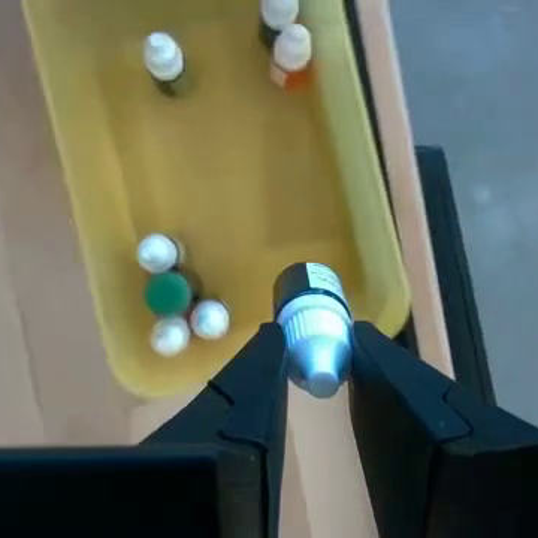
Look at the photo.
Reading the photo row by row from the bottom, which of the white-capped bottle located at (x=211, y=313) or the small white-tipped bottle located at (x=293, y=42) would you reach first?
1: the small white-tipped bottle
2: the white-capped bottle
2

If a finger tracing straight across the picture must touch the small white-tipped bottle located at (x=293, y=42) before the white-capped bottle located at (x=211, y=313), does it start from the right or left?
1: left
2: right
2

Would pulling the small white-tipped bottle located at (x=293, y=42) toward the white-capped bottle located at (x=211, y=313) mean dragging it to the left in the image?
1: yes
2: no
1

